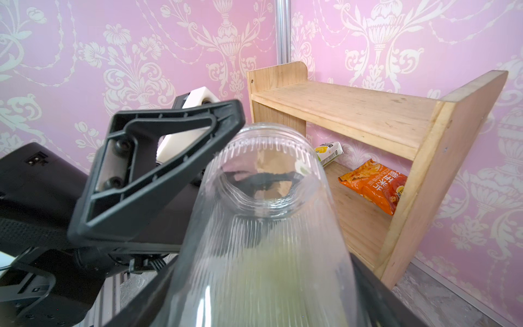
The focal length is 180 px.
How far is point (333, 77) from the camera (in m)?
0.563
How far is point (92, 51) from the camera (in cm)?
40.8
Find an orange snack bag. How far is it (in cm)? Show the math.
Location: (378, 183)
Edge pixels: (364, 197), (385, 166)
Size in the image = sqrt((385 - 364)^2 + (197 - 166)^2) = 37 px
Actual size ≈ 9.0 cm
Depth = focal length * actual size / size in the image = 180 * 9.0 / 37 = 43.8 cm
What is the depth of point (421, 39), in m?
0.371
